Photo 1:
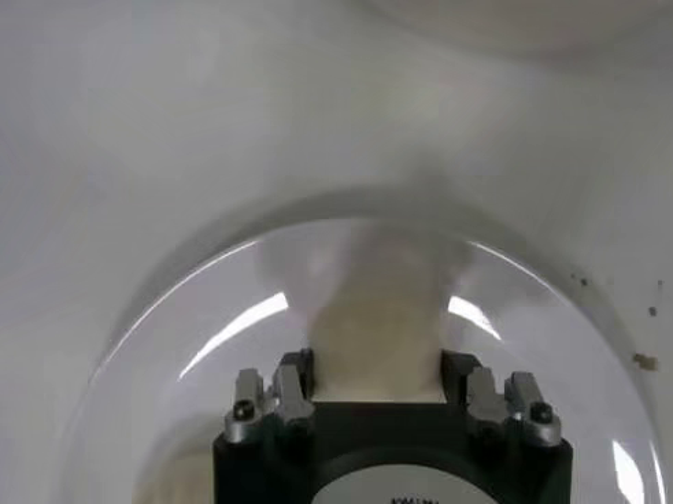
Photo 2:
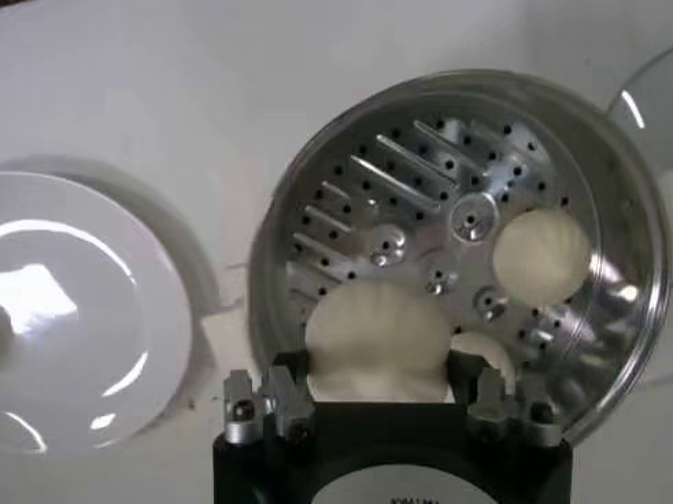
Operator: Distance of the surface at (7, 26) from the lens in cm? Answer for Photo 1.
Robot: 27.1 cm
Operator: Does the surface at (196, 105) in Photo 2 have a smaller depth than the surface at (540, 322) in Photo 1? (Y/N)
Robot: N
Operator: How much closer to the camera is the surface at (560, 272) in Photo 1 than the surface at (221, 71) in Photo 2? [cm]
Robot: 21.0 cm
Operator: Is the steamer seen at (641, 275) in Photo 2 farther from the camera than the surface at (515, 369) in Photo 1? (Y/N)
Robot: Y
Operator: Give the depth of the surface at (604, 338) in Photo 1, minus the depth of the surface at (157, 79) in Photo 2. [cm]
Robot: -21.4 cm
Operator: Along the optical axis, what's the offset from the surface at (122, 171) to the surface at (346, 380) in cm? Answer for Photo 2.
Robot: -25.2 cm
